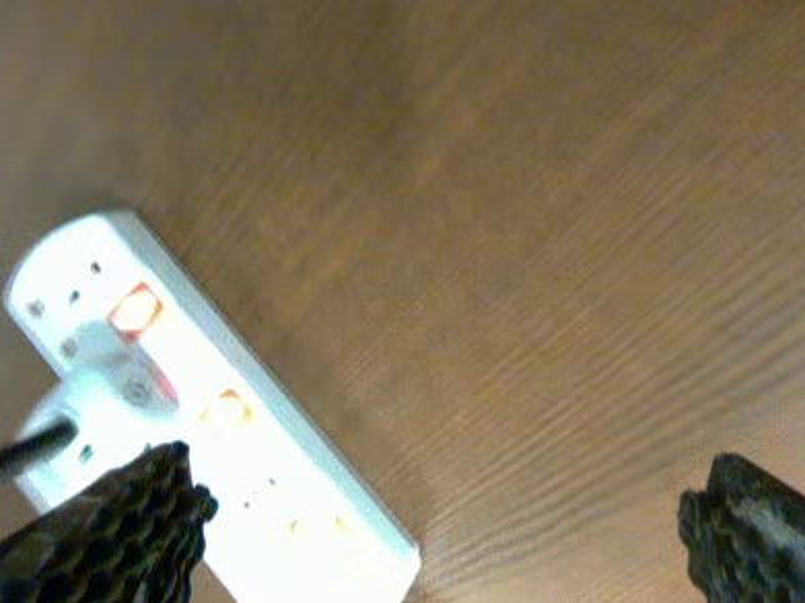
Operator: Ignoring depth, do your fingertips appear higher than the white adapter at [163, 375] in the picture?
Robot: no
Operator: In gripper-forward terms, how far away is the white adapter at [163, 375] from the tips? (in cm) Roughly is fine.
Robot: 14
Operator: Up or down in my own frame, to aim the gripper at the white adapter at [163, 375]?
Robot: down
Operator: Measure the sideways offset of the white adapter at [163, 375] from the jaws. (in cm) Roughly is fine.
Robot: 11 to the left
